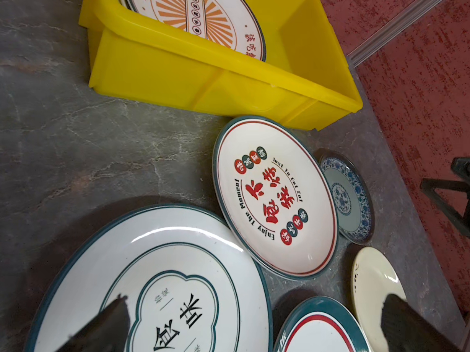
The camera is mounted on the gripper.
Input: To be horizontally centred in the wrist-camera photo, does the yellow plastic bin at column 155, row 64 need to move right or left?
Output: right
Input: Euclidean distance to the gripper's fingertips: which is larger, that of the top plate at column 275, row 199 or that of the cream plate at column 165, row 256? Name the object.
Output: top plate
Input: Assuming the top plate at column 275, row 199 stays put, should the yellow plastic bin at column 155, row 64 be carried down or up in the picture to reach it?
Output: down
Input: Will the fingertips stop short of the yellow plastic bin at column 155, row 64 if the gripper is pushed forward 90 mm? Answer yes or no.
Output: Yes.
